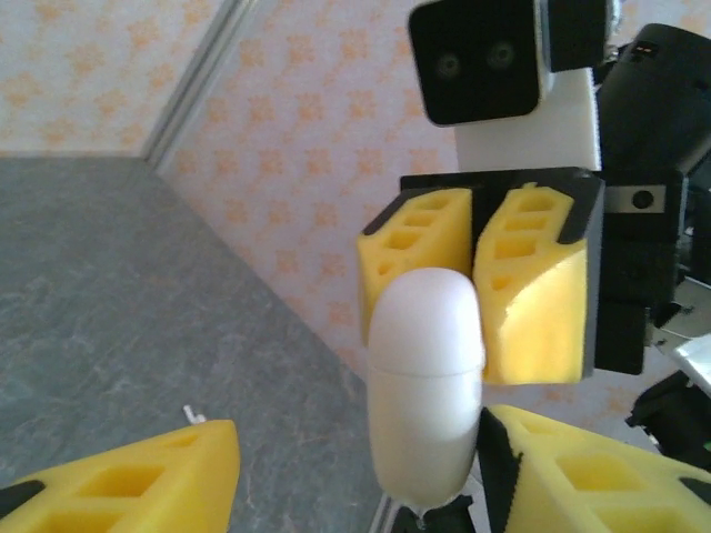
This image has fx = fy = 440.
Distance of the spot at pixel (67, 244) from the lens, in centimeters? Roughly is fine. 57cm from the camera.
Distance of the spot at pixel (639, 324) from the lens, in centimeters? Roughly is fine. 14cm from the camera.
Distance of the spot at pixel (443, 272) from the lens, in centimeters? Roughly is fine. 9cm from the camera.
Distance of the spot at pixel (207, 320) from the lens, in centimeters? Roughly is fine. 64cm from the camera.
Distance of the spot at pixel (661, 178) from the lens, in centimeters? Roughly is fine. 14cm from the camera.
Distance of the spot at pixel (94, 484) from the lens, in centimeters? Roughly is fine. 7cm from the camera.
